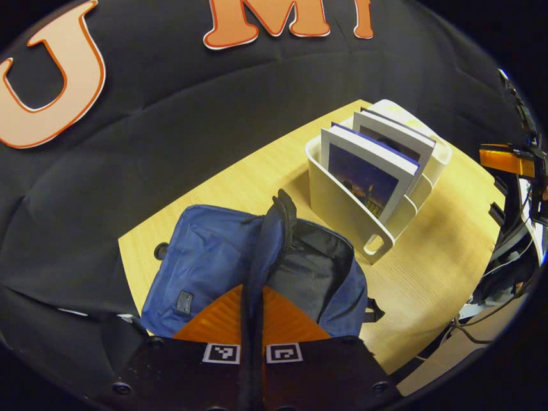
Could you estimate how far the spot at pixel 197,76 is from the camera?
about 301 mm
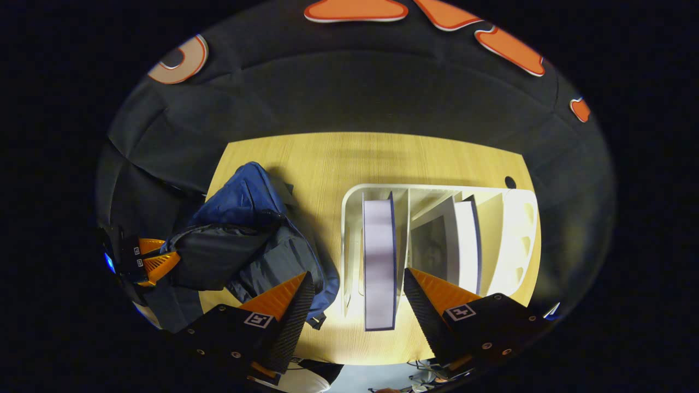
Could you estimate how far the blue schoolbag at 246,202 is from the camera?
about 348 mm
